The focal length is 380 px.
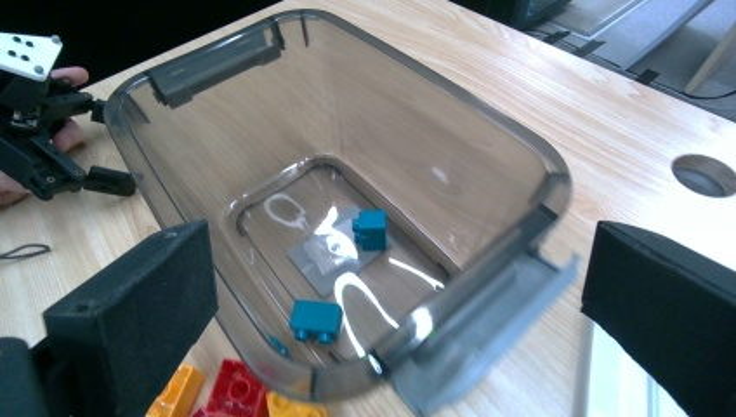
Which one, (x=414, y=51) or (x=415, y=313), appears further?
(x=414, y=51)

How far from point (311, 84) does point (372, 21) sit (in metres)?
0.252

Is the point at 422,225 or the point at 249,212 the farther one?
the point at 249,212

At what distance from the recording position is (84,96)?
14.26 inches

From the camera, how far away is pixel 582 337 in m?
0.249

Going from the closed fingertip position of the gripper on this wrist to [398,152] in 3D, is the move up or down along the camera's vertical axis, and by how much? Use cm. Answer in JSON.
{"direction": "up", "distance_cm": 4.9}

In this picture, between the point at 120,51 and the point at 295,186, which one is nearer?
the point at 295,186

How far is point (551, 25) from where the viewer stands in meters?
1.619

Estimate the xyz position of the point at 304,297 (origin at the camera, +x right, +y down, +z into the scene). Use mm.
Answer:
(-46, 66, 277)

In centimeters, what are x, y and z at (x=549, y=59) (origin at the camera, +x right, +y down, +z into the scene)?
(21.0, -17.0, 43.1)

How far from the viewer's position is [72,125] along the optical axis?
361 millimetres

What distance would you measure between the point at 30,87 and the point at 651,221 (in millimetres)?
483

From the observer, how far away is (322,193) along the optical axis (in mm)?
333

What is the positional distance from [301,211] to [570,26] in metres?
1.763

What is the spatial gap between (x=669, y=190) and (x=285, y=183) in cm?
32.9

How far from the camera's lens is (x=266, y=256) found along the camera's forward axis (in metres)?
0.300

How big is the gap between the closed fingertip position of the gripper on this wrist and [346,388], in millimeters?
56

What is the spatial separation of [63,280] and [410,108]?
0.304 metres

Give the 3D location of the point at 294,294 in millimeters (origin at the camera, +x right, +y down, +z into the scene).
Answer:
(-54, 64, 279)

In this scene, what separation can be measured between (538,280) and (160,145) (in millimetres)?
243

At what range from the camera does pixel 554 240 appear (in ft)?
0.963

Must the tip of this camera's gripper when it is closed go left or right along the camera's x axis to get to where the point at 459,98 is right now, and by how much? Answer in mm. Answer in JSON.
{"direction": "right", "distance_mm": 41}

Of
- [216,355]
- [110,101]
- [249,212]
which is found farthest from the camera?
[249,212]

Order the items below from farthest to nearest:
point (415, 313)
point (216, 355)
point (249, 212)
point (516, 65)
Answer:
point (516, 65)
point (249, 212)
point (216, 355)
point (415, 313)

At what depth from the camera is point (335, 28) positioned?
0.852ft

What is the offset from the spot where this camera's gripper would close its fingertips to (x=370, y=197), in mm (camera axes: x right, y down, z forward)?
(-6, -16, 214)

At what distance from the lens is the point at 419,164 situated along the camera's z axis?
269mm
